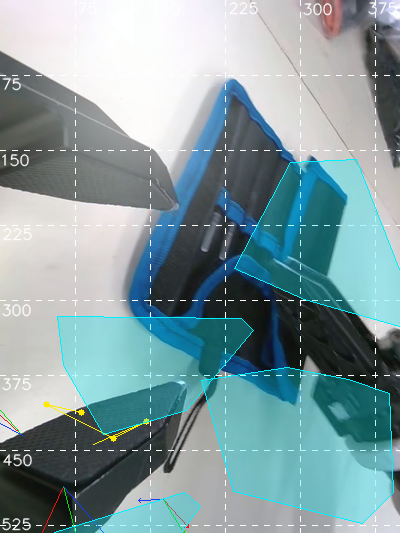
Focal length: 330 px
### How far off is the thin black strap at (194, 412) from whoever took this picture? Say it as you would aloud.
eighteen centimetres

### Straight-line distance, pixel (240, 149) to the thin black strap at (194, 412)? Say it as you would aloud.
sixteen centimetres

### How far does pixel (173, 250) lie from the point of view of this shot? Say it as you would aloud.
seventeen centimetres

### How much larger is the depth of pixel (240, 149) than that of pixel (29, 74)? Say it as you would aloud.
sixteen centimetres

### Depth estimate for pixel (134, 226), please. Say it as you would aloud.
sixteen centimetres

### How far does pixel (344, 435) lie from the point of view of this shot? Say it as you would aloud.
eighteen centimetres

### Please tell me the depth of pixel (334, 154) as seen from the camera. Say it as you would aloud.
thirty-one centimetres

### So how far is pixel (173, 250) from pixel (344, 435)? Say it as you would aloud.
fourteen centimetres

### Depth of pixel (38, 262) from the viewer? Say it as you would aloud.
thirteen centimetres

